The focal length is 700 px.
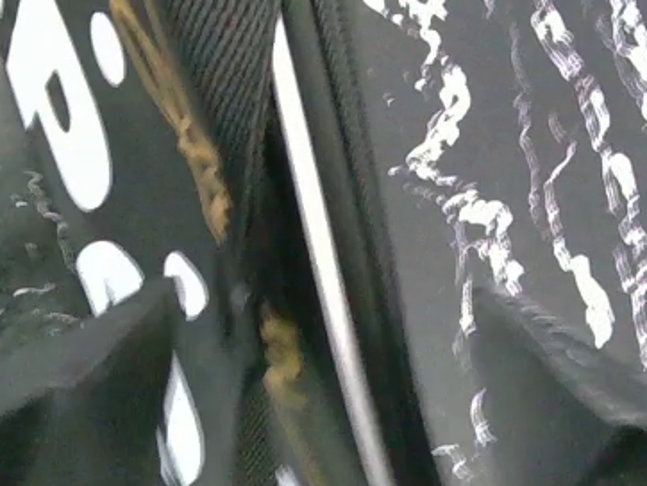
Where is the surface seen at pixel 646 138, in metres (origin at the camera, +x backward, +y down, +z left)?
(-0.439, -0.067, -0.207)

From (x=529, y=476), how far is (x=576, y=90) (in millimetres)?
360

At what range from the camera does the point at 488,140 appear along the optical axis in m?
0.392

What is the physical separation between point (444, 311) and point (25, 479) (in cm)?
31.4

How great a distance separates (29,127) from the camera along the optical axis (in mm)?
299

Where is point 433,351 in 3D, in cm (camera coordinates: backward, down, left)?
(-36.6, 5.6, -5.7)

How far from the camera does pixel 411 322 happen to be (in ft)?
1.190

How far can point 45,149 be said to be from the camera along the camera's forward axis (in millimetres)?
287

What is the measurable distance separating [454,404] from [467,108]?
162 mm

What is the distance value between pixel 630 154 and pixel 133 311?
391mm

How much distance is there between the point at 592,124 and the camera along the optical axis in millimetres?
423

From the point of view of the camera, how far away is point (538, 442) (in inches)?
4.13

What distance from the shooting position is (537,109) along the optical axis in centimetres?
40.8

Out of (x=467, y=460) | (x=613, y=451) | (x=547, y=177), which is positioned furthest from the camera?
(x=547, y=177)

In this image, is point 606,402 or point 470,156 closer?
point 606,402

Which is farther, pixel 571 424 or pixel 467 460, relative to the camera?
pixel 467 460

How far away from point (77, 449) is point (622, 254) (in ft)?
1.305

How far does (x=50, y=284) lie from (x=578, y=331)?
0.285 m

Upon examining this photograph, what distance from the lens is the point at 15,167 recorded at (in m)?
0.298

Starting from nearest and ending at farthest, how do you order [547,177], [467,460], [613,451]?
[613,451]
[467,460]
[547,177]

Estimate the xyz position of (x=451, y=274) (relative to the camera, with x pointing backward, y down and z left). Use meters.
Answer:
(-0.374, 0.016, -0.068)

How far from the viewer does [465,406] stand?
36.9cm

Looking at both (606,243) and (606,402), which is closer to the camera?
(606,402)
